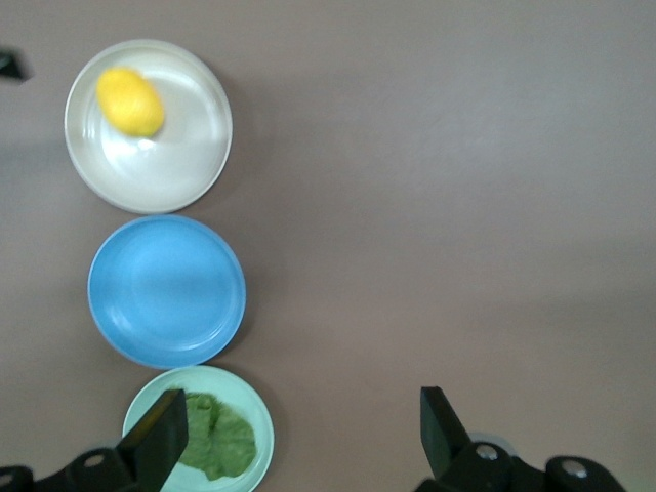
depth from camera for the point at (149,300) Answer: approximately 509 mm
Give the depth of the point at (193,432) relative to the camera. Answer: approximately 519 mm
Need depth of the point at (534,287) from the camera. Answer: approximately 511 mm
